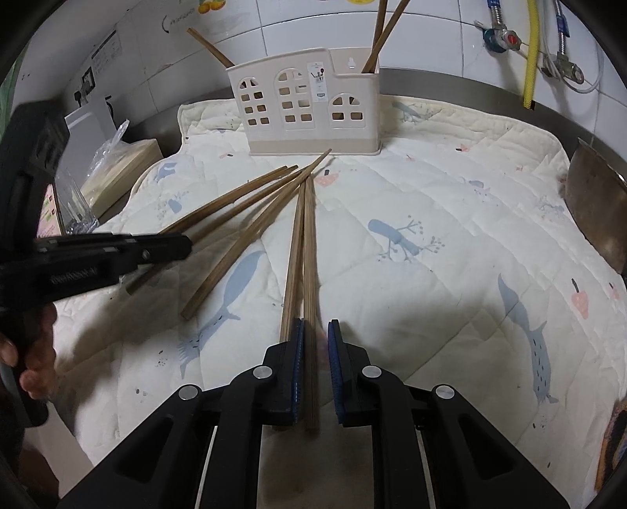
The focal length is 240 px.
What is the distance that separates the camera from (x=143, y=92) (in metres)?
0.374

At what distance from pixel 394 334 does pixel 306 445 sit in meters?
0.073

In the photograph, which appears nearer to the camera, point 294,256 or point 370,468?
point 370,468

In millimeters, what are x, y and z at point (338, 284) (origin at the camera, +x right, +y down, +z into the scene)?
(16, 11, 150)

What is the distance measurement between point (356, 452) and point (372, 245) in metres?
0.132

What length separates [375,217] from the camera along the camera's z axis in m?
0.189

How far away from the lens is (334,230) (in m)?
0.184

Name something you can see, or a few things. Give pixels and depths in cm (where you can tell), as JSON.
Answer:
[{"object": "wooden box", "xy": [125, 168], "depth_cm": 36.3}, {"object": "glass", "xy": [75, 204]}]

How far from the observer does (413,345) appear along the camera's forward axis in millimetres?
115

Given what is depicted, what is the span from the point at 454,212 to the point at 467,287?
84 mm

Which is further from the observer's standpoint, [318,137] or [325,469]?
[318,137]

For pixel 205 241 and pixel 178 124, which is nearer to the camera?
pixel 205 241

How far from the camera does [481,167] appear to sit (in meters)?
0.238

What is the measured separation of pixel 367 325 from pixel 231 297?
0.089 metres

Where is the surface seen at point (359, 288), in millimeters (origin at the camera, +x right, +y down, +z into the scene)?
(29, 14, 145)

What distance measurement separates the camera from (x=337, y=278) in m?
0.152

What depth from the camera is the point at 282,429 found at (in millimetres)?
95

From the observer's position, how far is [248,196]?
24.1 cm
